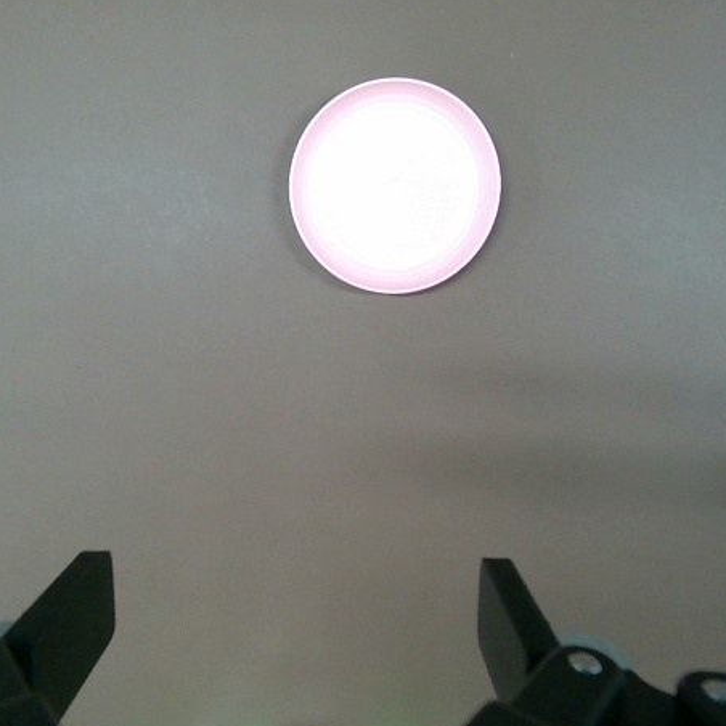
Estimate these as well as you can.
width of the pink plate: 19.9 centimetres
